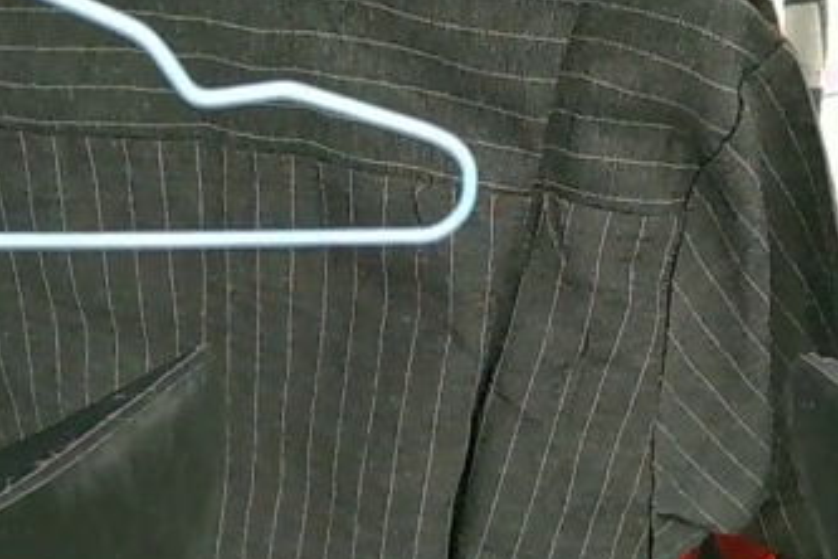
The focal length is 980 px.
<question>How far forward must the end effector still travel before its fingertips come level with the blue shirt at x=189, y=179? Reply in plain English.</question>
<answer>No blue shirt in view, so I can't say.</answer>
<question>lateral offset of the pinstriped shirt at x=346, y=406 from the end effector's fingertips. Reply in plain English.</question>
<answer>Seen from the wrist camera, the pinstriped shirt at x=346, y=406 is offset from the fingertips by 5.7 centimetres left.</answer>
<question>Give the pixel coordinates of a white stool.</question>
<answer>There isn't a white stool in this view.</answer>
